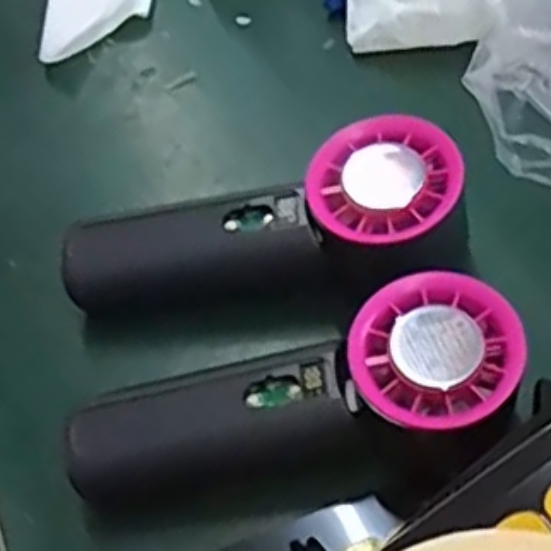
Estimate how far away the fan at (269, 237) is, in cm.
37.4
